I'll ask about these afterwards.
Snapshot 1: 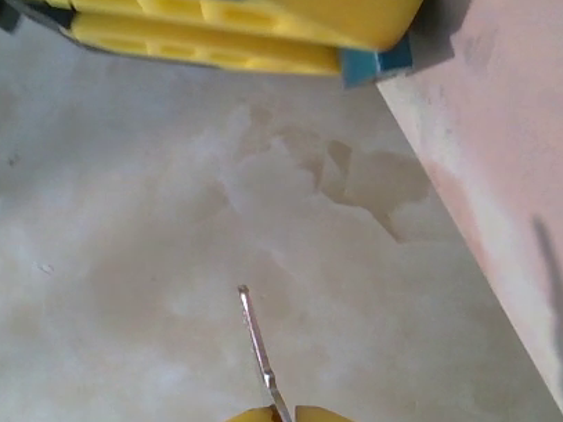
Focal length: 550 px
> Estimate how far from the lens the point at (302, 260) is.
approximately 185 millimetres
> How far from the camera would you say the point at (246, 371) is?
approximately 174 millimetres
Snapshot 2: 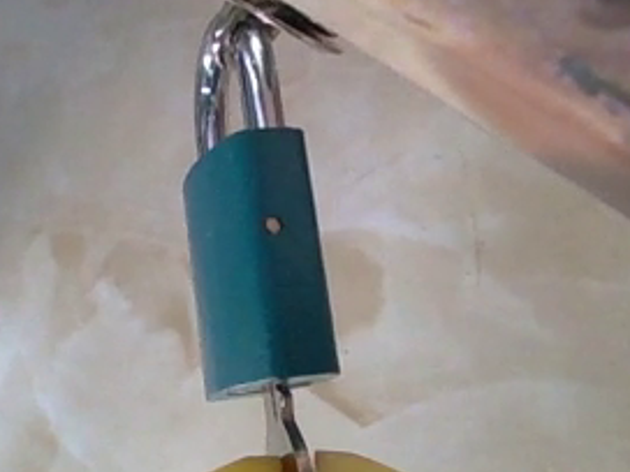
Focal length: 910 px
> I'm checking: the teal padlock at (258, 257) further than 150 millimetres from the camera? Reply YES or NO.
NO
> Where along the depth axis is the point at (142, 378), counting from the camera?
approximately 164 millimetres
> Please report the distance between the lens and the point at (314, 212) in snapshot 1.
approximately 191 millimetres
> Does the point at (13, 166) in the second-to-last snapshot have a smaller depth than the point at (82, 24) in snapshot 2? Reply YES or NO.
NO
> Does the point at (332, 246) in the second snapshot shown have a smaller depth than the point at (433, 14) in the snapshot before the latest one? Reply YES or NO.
NO
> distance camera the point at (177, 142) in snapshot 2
approximately 173 millimetres
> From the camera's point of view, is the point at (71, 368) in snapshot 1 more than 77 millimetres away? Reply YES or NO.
YES
